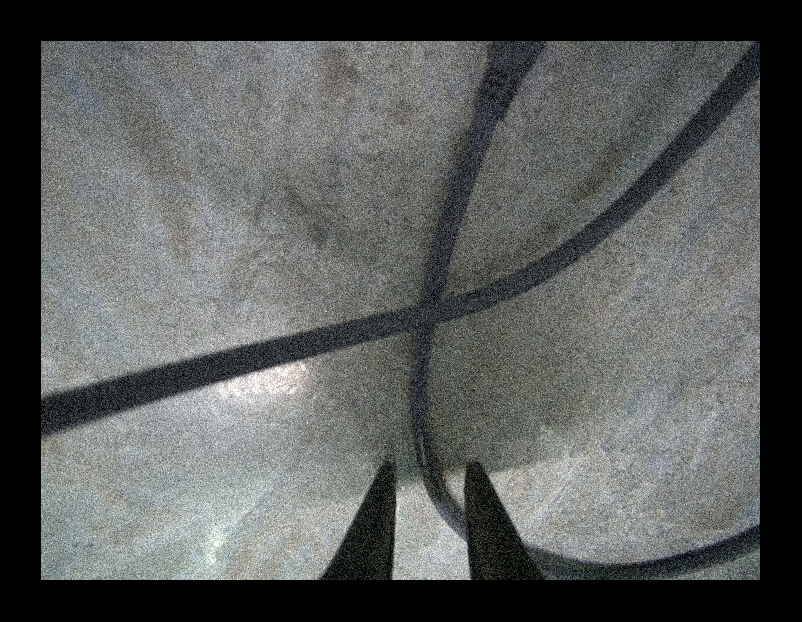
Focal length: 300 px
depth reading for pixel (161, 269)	3.0 in
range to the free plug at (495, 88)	2.4 in
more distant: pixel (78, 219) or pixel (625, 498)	Pixel (625, 498)
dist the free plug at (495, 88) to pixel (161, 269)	3.3 in
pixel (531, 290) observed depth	3.2 in
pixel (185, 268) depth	3.0 in
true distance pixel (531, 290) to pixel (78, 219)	4.2 in
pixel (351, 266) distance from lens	3.0 in
